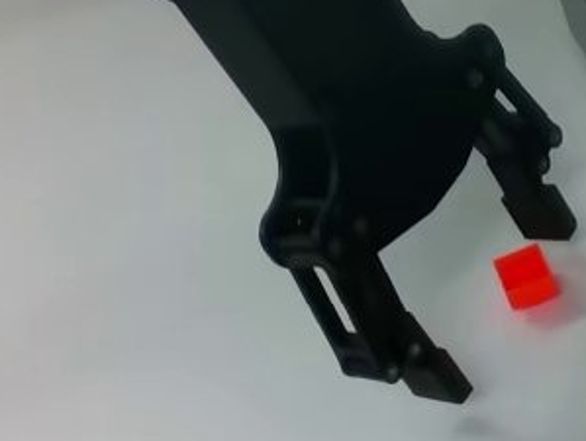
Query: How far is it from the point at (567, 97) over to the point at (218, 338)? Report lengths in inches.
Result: 6.1 inches
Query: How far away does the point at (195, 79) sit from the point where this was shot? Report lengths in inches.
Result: 21.0 inches
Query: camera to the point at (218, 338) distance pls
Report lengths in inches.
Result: 16.5 inches
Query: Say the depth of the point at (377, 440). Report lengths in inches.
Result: 14.2 inches
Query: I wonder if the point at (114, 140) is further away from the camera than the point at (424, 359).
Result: yes
